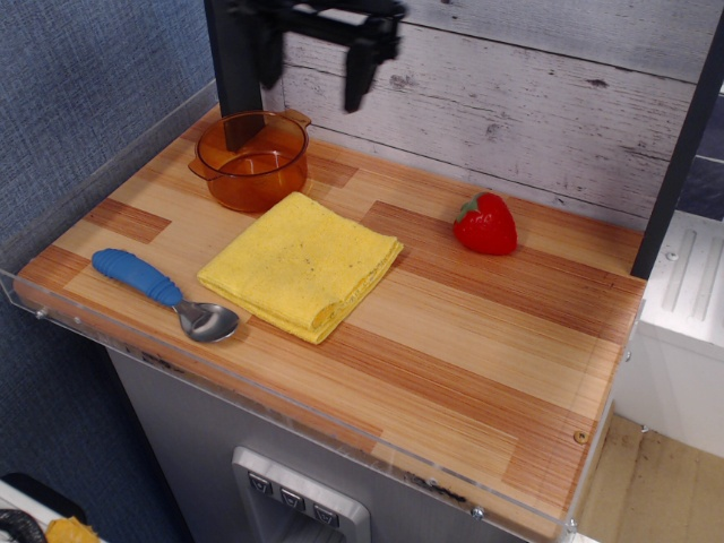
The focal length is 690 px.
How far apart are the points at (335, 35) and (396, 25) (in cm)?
3.7
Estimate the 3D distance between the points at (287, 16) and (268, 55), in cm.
2.8
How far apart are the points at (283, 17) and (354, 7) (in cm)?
4.7
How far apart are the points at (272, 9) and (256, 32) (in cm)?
1.5
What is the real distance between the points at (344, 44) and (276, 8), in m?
0.044
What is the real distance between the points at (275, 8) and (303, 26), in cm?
2.0
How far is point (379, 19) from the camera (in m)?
0.377
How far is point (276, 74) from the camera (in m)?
0.425
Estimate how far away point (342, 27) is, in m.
0.383
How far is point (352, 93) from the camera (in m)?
0.400
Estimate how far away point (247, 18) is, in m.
0.386
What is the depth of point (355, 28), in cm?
38.3
